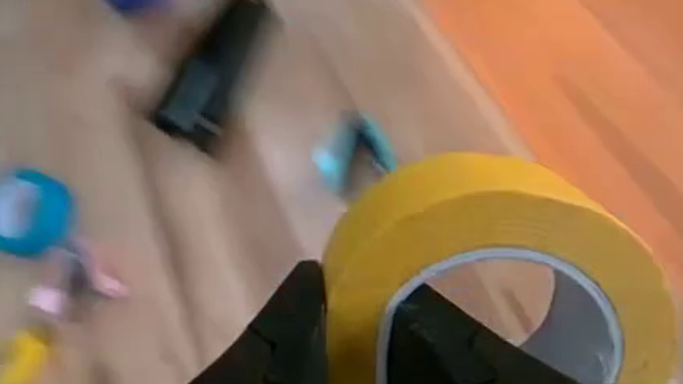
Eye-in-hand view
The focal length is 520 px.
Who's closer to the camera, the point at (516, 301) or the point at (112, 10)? point at (516, 301)
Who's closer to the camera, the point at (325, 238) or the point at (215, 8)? point at (325, 238)
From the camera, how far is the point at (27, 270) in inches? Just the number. 14.1
